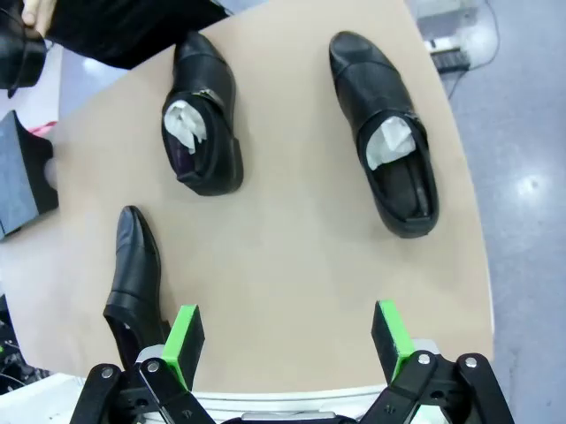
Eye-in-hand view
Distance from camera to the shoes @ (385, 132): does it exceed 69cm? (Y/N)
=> N
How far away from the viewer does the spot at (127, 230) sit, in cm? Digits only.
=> 47.5
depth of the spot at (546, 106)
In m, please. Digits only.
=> 0.987
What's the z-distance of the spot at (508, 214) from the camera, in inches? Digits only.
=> 42.3
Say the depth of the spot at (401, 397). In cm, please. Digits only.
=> 7.6
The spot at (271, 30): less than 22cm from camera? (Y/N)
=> N
